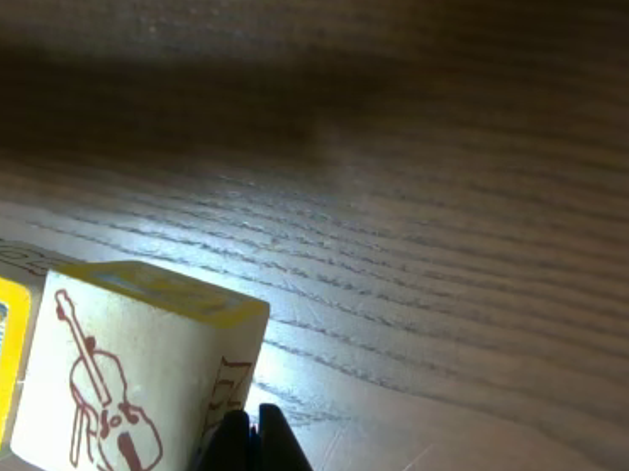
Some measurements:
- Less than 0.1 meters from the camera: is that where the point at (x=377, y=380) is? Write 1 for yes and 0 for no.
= 0
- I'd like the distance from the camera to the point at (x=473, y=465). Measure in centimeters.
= 17.4
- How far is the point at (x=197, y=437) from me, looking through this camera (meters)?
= 0.082
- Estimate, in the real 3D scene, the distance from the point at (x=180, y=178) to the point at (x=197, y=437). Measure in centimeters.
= 8.6
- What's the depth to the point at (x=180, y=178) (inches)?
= 5.9
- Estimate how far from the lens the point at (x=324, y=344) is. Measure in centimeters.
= 16.4
